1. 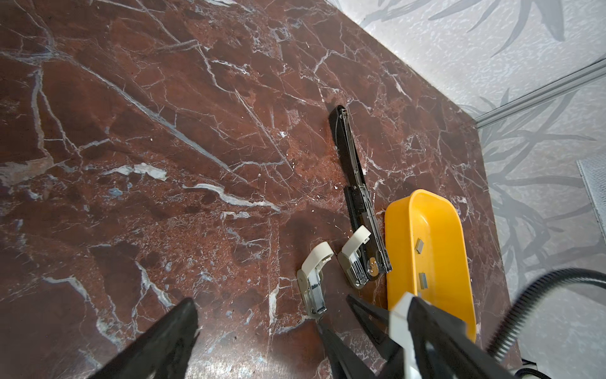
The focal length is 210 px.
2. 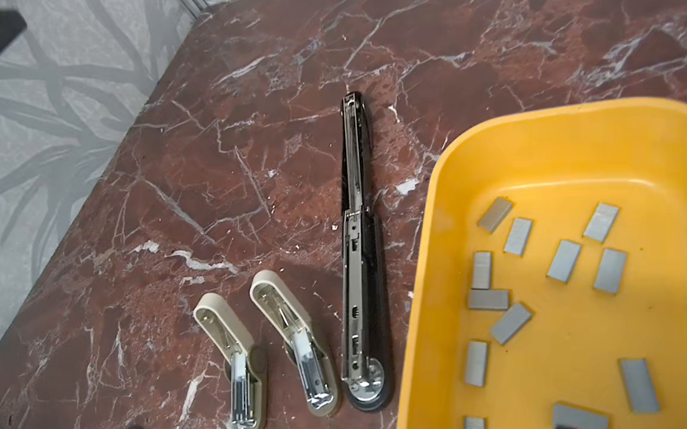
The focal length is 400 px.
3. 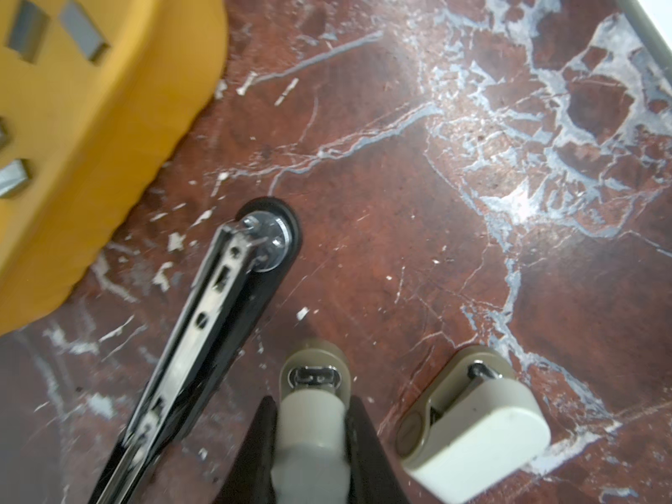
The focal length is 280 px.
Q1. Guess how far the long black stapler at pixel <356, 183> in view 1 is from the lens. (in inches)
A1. 14.2 inches

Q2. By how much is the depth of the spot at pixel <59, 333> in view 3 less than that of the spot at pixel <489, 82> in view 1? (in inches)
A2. 20.1 inches

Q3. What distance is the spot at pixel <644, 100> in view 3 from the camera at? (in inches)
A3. 4.9 inches

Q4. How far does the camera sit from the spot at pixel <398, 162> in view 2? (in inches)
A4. 15.3 inches

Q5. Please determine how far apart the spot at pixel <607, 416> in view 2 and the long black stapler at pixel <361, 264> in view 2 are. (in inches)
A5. 7.0 inches

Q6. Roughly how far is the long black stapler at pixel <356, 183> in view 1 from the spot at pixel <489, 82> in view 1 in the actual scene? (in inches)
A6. 26.8 inches

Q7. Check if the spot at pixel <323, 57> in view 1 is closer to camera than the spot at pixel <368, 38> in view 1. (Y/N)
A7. Y

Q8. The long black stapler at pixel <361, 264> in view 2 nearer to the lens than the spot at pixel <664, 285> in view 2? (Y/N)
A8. N

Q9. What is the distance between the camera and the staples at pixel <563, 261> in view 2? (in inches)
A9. 10.7 inches

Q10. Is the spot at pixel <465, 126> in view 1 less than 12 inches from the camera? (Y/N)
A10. N

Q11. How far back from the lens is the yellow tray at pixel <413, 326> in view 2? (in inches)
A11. 9.3 inches

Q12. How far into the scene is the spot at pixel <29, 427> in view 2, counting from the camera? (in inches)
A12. 17.8 inches

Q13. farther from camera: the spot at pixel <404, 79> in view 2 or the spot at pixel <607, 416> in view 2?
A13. The spot at pixel <404, 79> in view 2

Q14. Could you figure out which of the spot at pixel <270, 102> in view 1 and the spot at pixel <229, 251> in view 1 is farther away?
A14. The spot at pixel <270, 102> in view 1

